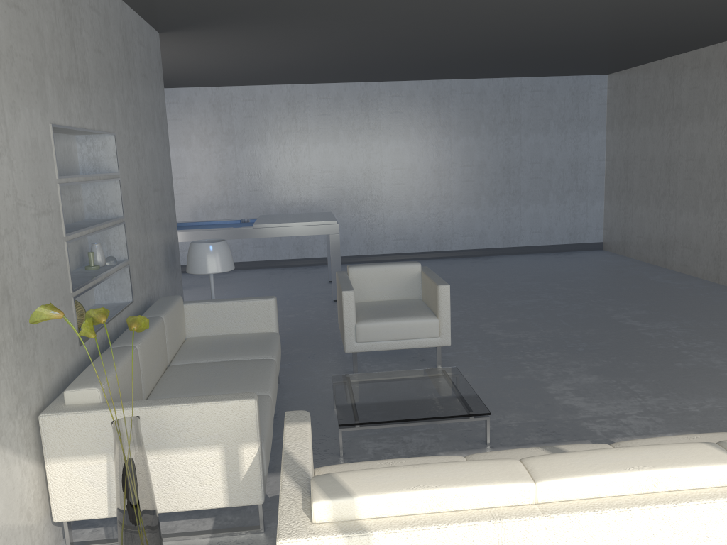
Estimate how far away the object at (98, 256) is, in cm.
350.4
